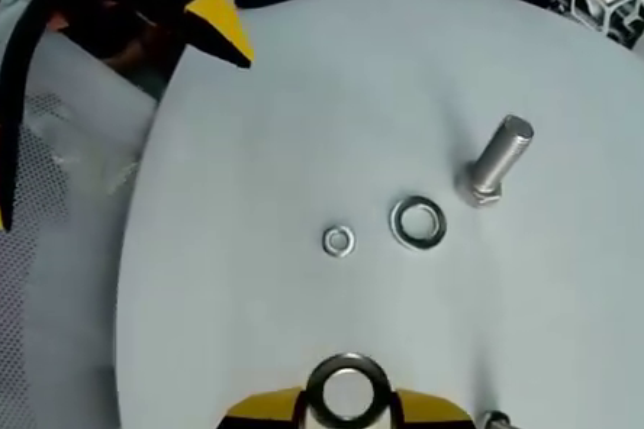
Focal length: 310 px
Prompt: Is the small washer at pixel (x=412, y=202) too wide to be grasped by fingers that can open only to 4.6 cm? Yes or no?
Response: No

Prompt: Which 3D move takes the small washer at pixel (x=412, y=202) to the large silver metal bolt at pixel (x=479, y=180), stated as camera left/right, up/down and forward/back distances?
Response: Right by 3.9 cm, up by 1.2 cm, back by 1.6 cm

